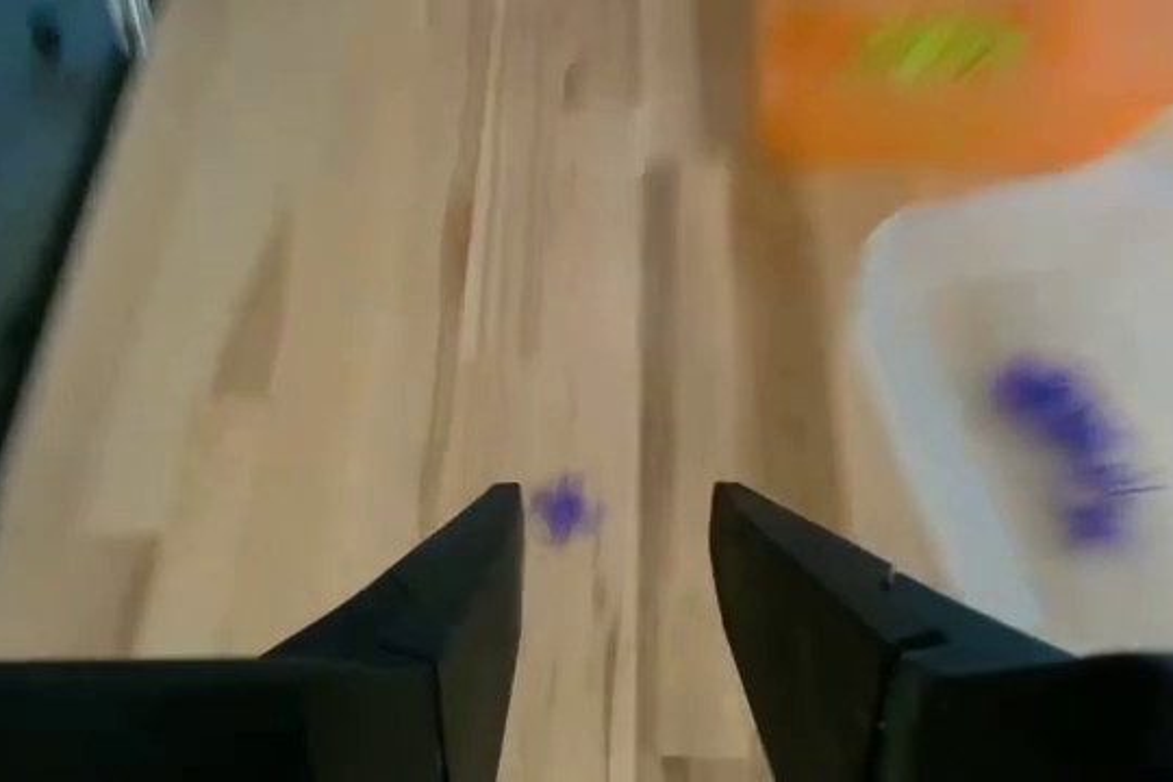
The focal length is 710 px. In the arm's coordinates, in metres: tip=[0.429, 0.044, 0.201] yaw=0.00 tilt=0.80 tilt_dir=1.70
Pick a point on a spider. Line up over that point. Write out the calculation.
Spider: at (563, 511)
Going straight down, the gripper lands at: (652, 636)
Error right in the picture ≈ -0.035 m
Error up in the picture ≈ 0.052 m
Picture right, in the arm's axes = (cos(yaw), sin(yaw)) = (cos(0.00), sin(0.00)) = (1.000, 0.000)
Picture up, in the arm's axes = (-sin(yaw), cos(yaw)) = (0.000, 1.000)
Move = error right * picture right + error up * picture up = -0.035 * (1.000, 0.000) + 0.052 * (0.000, 1.000) = (-0.035, 0.052) m
Goal = tip + move = (0.429, 0.044) + (-0.035, 0.052) = (0.394, 0.096) m
Length of the move = sqrt((-0.035)^2 + 0.052^2) = 0.063 m
Lined up to begin with (within 0.02 m)? 0.063 >= 0.02, so no
